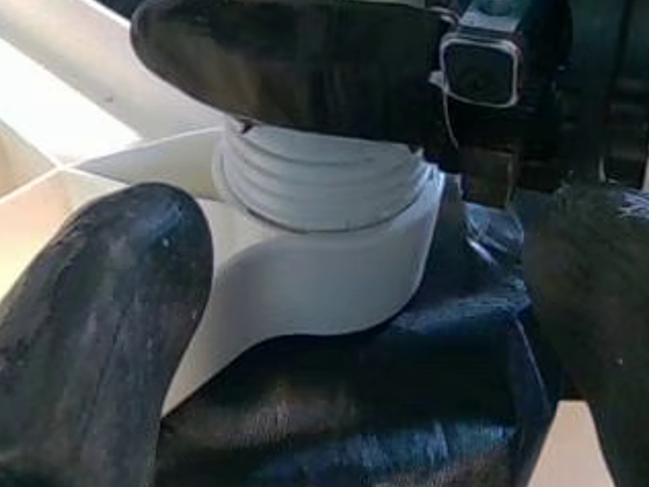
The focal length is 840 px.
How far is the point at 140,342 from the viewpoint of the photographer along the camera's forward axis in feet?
0.251

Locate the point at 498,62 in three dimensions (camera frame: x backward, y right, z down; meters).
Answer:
(-0.118, 0.025, -0.026)

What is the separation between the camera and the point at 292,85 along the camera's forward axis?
13.7 centimetres

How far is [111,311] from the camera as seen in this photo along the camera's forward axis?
71mm

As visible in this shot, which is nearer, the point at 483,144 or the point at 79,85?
the point at 483,144

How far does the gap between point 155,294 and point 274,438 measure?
9.9cm

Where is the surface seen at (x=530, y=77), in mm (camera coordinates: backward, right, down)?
(-123, 31, -25)

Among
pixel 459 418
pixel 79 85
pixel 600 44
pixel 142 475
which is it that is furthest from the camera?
pixel 79 85

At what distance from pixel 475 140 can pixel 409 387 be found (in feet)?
0.226

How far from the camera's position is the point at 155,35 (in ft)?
0.470

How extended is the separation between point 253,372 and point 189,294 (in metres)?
0.091

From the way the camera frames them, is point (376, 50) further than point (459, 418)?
No

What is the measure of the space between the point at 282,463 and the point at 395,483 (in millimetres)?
22

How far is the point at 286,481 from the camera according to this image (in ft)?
0.551

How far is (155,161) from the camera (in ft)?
0.604

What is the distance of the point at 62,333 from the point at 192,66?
8.7cm

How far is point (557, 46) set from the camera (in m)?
0.127

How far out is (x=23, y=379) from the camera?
0.062m

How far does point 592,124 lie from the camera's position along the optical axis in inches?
5.14

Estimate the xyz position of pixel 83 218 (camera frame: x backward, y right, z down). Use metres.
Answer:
(-0.087, -0.025, -0.003)

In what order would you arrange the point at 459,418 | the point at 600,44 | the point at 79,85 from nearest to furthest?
the point at 600,44 < the point at 459,418 < the point at 79,85

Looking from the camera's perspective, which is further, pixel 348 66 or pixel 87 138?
pixel 87 138
